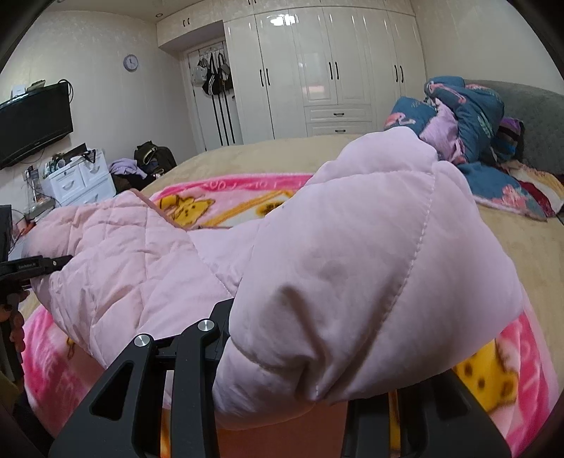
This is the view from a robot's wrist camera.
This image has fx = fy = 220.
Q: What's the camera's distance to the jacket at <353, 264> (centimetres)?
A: 5.4 cm.
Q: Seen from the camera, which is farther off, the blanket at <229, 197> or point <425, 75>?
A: Point <425, 75>.
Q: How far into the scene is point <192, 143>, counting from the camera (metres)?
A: 3.069 m.
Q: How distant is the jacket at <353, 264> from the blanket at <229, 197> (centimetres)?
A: 60.4 cm.
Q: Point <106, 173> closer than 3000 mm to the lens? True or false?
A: True.
